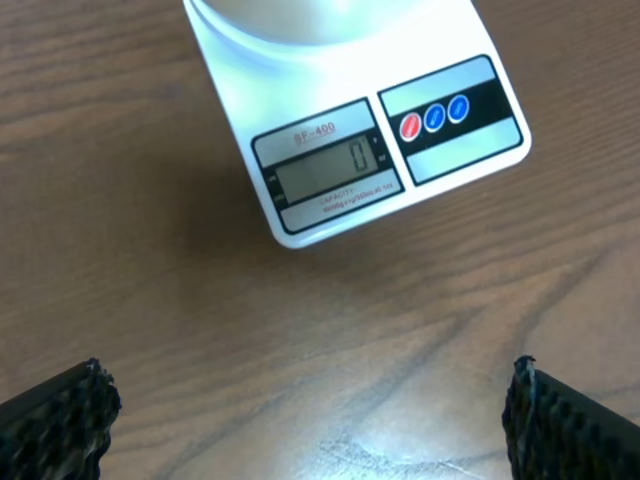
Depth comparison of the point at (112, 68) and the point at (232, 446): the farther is the point at (112, 68).
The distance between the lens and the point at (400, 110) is 233 mm.
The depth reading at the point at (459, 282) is 237 mm.
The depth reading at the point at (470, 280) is 237 mm.
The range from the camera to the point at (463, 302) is 235 mm.
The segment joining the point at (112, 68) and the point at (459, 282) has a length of 235 mm.
